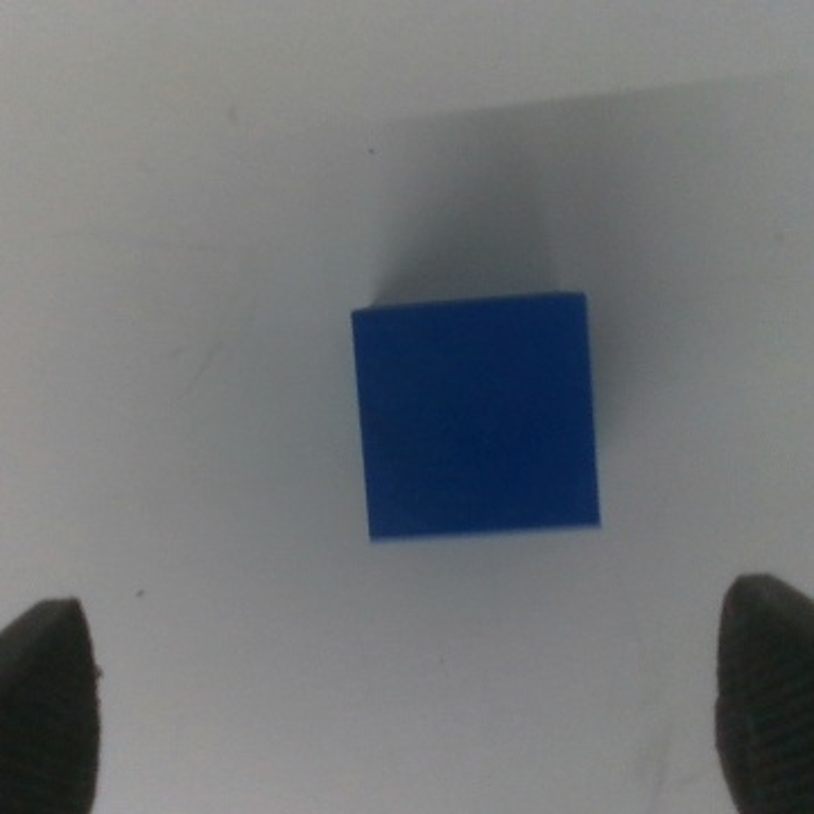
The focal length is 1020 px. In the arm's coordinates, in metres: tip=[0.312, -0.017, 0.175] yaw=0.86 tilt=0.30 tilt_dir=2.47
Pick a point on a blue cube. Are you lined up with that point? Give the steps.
Blue cube: at (478, 419)
Spot straight below the gripper: (411, 542)
Error right in the image ≈ 0.014 m
Error up in the image ≈ 0.023 m
Image right, in the arm's axes = (cos(yaw), sin(yaw)) = (cos(0.86), sin(0.86)) = (0.652, 0.758)
Image up, in the arm's axes = (-sin(yaw), cos(yaw)) = (-0.758, 0.652)
Move = error right · image right + error up · image up = 0.014 · (0.652, 0.758) + 0.023 · (-0.758, 0.652) = (-0.008, 0.026) m
New position = tip + move = (0.312, -0.017) + (-0.008, 0.026) = (0.304, 0.009) m
Length of the move = √((-0.008)² + 0.026²) = 0.027 m
Lined up (within 0.02 m)? 0.027 ≥ 0.02, so no
